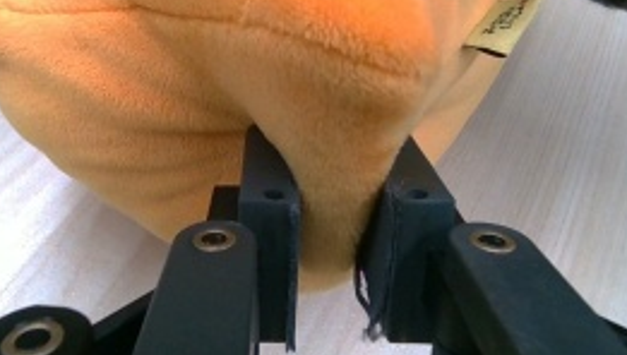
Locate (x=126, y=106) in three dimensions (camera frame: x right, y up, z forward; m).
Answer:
(-0.034, 0.013, 0.092)

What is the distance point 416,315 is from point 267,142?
0.125 feet

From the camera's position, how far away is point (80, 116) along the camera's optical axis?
3.72 inches

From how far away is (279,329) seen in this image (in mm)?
85

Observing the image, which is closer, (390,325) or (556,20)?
(390,325)

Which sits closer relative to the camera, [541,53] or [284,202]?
[284,202]

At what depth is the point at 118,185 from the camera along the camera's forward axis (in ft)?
0.367

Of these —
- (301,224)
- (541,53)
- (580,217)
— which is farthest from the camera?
(541,53)

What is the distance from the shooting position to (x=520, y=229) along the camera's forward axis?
0.625 ft

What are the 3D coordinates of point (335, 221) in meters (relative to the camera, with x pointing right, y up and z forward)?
(0.003, -0.007, 0.090)

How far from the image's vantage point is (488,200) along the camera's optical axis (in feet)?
0.634

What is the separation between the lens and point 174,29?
8.3 centimetres

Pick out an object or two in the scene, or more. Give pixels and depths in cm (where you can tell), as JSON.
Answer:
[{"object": "orange plush toy", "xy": [251, 1], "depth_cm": 7.3}, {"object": "small tan label", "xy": [505, 25]}]

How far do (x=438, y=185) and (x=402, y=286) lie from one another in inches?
0.65

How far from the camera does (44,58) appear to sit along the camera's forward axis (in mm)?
88

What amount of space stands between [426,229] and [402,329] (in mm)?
18

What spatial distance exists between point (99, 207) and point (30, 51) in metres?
0.082

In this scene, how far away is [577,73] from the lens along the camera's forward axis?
237 millimetres
